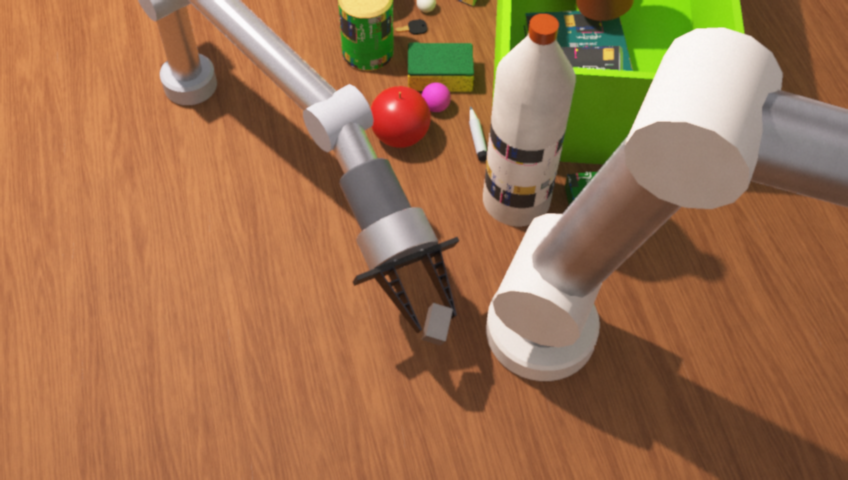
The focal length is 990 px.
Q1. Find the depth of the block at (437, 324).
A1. 1.09 m

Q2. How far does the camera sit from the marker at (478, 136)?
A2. 1.34 m

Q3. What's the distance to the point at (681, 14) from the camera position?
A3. 1.49 m

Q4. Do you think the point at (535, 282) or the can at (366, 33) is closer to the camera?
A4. The point at (535, 282)

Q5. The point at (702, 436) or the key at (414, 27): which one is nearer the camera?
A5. The point at (702, 436)

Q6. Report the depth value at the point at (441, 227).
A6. 1.27 m

